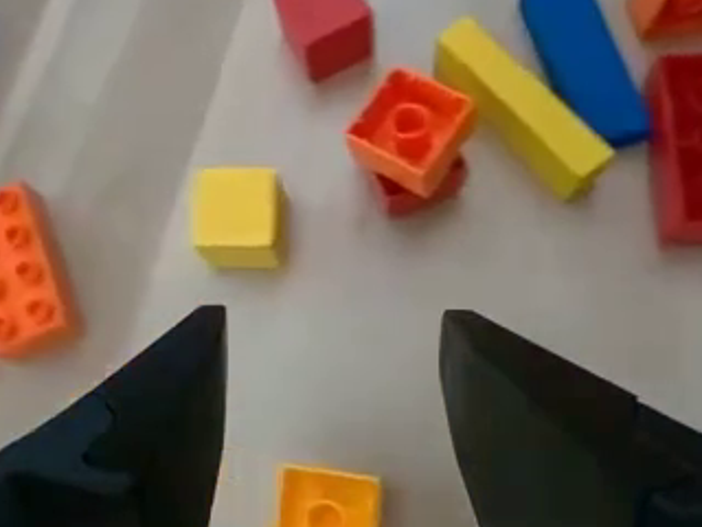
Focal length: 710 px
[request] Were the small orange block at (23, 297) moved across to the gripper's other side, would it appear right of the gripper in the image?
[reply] yes
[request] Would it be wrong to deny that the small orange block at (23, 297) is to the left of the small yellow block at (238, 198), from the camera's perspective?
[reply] yes
